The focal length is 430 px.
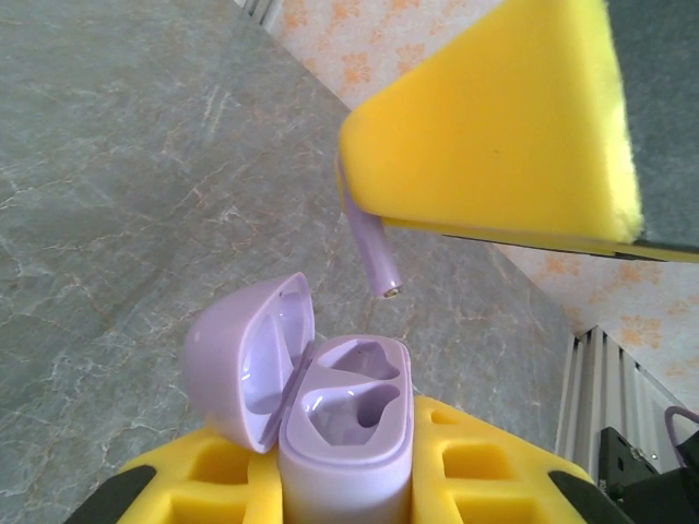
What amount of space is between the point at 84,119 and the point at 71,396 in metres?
0.22

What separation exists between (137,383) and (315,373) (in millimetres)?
175

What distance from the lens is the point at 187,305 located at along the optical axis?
26.4 cm

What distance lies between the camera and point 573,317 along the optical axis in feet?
2.07

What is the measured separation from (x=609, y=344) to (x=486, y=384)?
32.9cm

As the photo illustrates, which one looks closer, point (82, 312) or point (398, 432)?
point (398, 432)

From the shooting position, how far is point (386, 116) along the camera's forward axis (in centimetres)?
6.1

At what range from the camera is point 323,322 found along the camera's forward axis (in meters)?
0.32

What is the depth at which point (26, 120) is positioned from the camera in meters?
0.29

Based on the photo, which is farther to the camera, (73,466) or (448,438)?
(73,466)

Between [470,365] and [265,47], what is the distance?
1.681 ft

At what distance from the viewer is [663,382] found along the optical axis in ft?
1.96

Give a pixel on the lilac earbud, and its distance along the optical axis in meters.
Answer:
(370, 253), 0.080 meters

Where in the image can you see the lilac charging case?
(347, 438)

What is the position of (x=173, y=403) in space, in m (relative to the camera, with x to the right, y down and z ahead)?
(-0.089, 0.073, 0.221)

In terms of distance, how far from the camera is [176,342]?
0.24 m

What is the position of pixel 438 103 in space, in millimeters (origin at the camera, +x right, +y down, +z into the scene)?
(13, -22, 58)

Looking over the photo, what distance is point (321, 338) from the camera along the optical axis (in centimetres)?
30.7

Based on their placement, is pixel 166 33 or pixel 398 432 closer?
pixel 398 432
